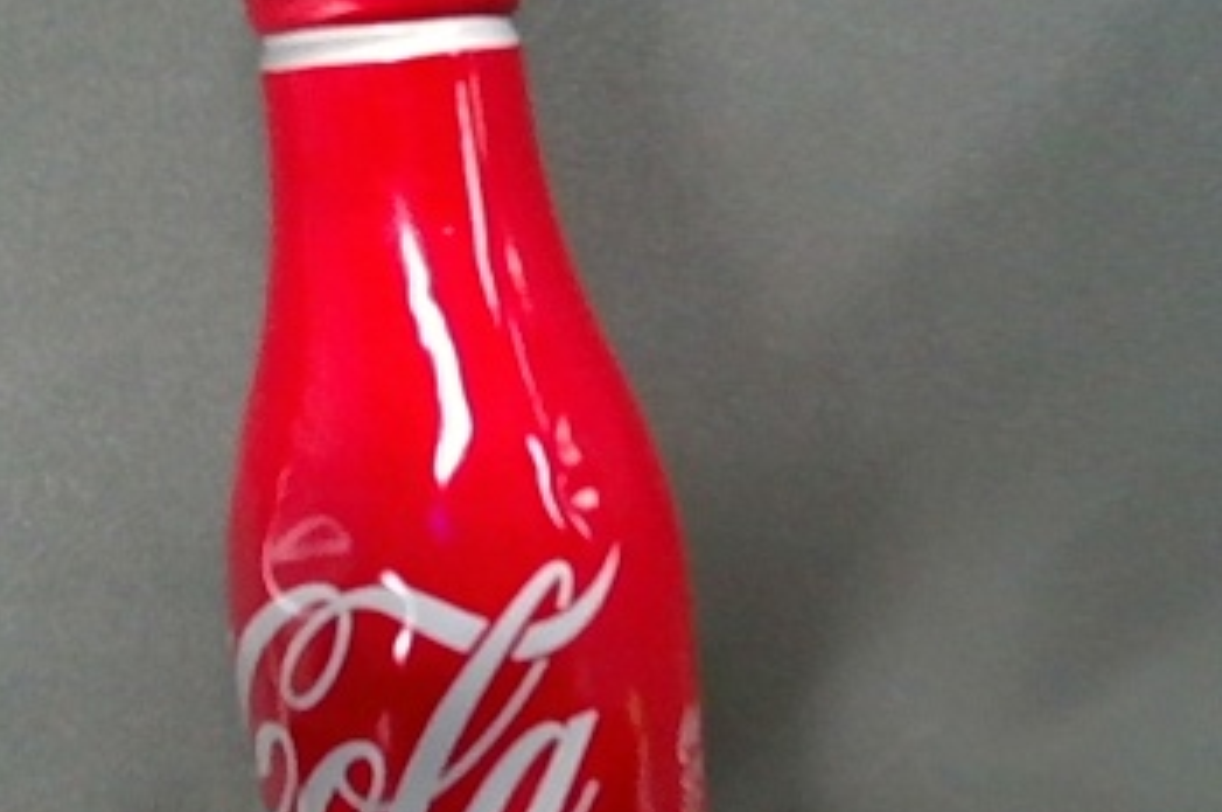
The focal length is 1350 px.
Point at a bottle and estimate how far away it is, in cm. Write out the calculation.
Position in the image: (460, 589)
Edge pixels: (230, 566), (673, 528)
Size in the image = √((673 − 230)² + (566 − 528)²) = 445 px
Actual size ≈ 4.3 cm
Distance = focal length × actual size / size in the image = 1350 × 4.3 / 445 = 13.0 cm
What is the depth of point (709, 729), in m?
0.185
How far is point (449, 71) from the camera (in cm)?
12.5
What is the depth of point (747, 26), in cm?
16.6
